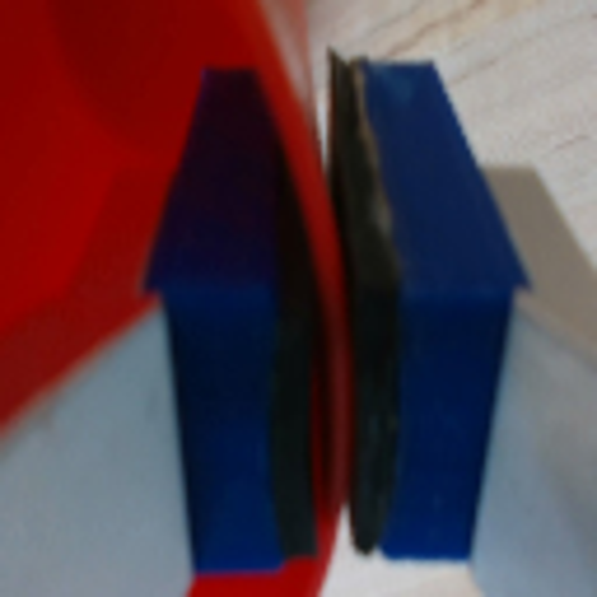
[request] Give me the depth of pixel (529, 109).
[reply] approximately 24 cm
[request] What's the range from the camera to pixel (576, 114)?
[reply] approximately 24 cm
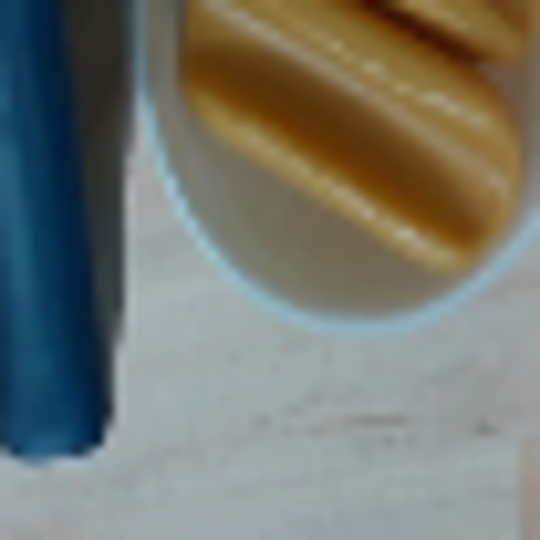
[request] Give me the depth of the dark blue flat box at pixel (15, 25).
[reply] approximately 18 cm
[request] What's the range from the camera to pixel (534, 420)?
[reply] approximately 38 cm
